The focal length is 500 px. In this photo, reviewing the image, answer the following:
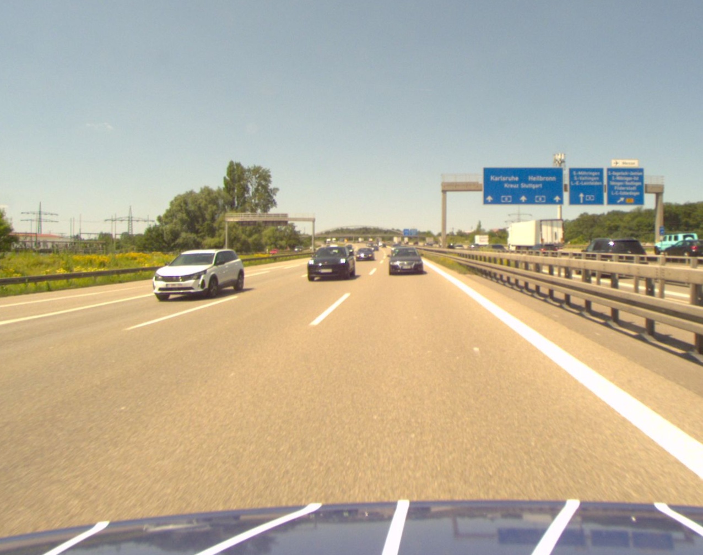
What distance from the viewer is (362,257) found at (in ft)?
171

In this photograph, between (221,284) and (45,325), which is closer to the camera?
(45,325)

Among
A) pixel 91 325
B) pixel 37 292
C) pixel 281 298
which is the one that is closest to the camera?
pixel 91 325

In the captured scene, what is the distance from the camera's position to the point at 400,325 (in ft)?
34.1

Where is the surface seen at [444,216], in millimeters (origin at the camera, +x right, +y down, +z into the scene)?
(10865, -6927, 55087)

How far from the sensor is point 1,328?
510 inches

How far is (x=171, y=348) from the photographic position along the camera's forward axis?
913 centimetres

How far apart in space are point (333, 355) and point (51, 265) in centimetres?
3515

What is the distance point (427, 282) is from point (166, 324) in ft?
39.6

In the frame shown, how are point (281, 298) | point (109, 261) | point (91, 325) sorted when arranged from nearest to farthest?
point (91, 325), point (281, 298), point (109, 261)

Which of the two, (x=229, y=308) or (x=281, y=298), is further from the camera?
(x=281, y=298)

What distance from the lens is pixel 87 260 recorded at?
131 feet

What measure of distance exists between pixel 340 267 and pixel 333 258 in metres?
1.01

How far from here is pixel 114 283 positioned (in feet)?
96.6

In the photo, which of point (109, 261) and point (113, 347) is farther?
point (109, 261)

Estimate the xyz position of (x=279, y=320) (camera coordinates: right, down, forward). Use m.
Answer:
(-1.55, 0.97, 11.96)

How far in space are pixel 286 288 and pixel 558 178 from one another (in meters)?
42.8

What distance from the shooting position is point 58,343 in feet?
34.6

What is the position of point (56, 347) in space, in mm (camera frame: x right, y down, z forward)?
(-5271, 1246, 9888)

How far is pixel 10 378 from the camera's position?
762cm

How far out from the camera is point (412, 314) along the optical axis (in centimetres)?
1196

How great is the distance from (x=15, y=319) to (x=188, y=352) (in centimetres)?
865

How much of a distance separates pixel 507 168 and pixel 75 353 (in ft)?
169
